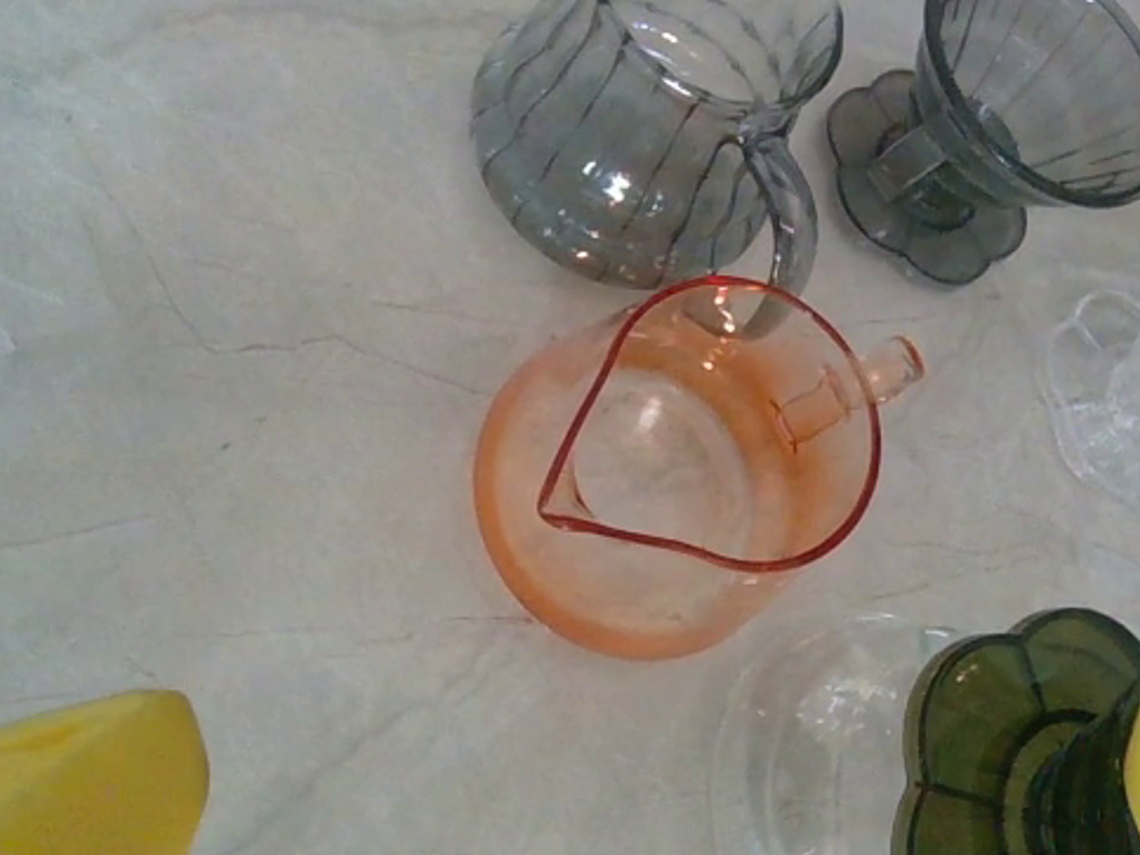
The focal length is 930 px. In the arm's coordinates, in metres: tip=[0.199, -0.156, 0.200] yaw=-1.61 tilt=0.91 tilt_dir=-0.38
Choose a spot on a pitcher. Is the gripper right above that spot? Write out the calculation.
Pitcher: at (641, 95)
Spot straight below the gripper: (394, 754)
Offset right in the picture ≈ 0.036 m
Offset up in the picture ≈ 0.165 m
Picture right, in the arm's axes = (cos(yaw), sin(yaw)) = (cos(-1.61), sin(-1.61)) = (-0.039, -0.999)
Picture up, in the arm's axes = (-sin(yaw), cos(yaw)) = (0.999, -0.039)
Move = offset right * picture right + offset up * picture up = 0.036 * (-0.039, -0.999) + 0.165 * (0.999, -0.039) = (0.163, -0.042) m
New position = tip + move = (0.199, -0.156) + (0.163, -0.042) = (0.362, -0.198) m
Distance to move = sqrt(0.163^2 + (-0.042)^2) = 0.168 m
Lined up (within 0.02 m)? 0.168 >= 0.02, so no
